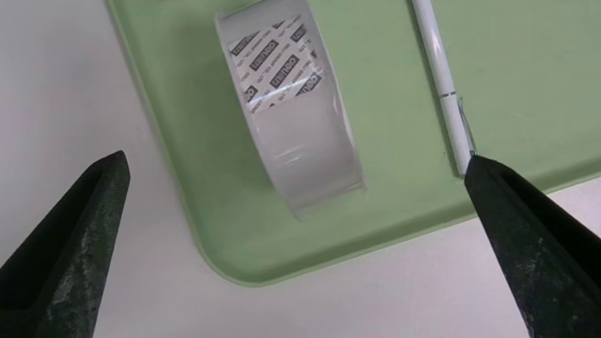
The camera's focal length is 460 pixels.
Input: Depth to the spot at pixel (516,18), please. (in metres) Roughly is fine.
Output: 0.26 m.
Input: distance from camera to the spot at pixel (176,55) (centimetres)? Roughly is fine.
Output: 27 cm.
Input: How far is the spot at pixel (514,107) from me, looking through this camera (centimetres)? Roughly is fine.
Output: 26 cm.
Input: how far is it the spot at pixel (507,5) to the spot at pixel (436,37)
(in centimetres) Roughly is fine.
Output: 4 cm.
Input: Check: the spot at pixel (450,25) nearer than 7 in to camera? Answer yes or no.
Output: No.
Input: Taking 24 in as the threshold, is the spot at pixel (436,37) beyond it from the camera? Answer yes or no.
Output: No.
